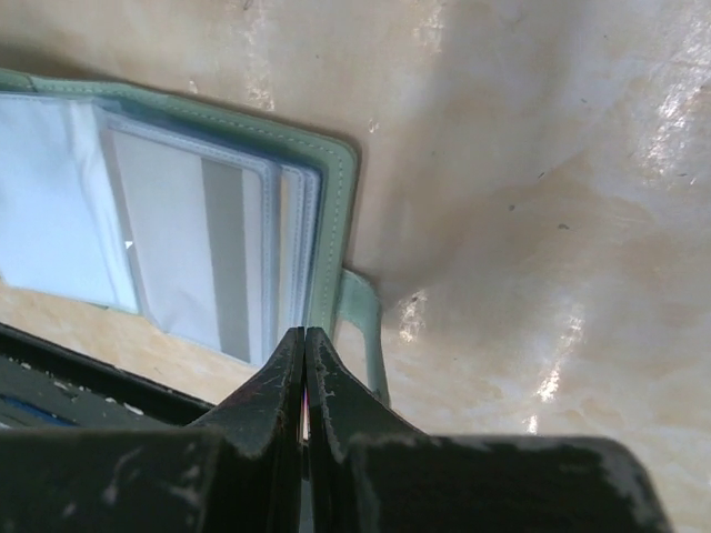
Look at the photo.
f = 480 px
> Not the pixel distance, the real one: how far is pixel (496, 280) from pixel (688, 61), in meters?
Approximately 0.064m.
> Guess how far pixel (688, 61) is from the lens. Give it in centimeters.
Estimated at 9.2cm.
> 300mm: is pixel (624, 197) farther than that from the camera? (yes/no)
no
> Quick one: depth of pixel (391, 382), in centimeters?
Maybe 17.9cm.
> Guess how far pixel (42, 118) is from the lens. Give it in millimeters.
139mm or so.
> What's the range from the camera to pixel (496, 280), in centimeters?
That's 13.6cm.
